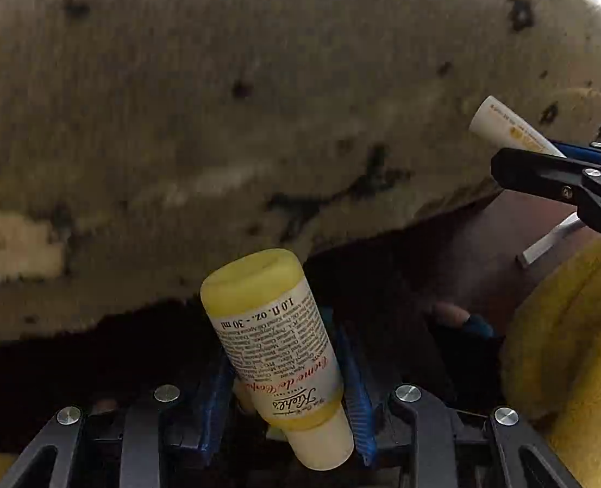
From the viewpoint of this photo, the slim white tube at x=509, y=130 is 119 mm away.
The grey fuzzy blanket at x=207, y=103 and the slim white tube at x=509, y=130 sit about 123 mm from each other.
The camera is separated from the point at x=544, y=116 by 204 mm.
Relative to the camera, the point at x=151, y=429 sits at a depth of 60 mm.
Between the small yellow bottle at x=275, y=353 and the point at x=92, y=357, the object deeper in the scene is the point at x=92, y=357.
